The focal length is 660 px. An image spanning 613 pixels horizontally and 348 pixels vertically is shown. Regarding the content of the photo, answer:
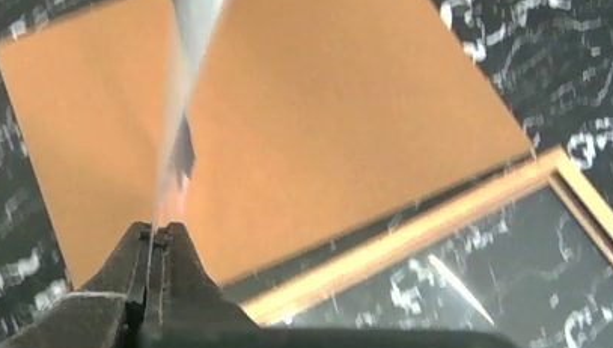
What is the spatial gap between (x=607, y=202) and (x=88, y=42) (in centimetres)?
47.7

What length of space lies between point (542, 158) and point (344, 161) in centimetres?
16.3

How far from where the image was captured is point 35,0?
0.62m

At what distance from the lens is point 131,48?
0.60m

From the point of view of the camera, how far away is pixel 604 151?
24.02 inches

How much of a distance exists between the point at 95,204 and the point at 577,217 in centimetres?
39.9

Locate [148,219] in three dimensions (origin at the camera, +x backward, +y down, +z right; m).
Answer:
(-0.537, 0.038, -0.134)

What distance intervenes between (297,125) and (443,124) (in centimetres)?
12.7

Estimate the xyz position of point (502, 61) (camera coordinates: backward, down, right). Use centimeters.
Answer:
(-63.8, -10.4, 17.5)

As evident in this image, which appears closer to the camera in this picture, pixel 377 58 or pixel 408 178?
pixel 408 178

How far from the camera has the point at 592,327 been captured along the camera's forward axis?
547 mm

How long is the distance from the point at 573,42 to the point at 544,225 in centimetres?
18.8

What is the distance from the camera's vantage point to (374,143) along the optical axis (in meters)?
0.59

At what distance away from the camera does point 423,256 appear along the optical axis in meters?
0.56

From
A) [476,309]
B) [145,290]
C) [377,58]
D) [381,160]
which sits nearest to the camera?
[145,290]

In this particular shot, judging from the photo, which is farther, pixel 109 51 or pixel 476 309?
pixel 109 51

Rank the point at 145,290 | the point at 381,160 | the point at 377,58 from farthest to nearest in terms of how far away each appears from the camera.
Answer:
the point at 377,58 > the point at 381,160 > the point at 145,290

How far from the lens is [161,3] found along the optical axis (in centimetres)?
62.5

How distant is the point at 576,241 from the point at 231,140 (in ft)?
0.96

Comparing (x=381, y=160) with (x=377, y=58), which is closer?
(x=381, y=160)

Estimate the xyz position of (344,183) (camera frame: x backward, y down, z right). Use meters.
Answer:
(-0.570, 0.007, 0.029)

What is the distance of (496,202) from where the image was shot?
575 millimetres

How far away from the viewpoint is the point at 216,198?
552mm
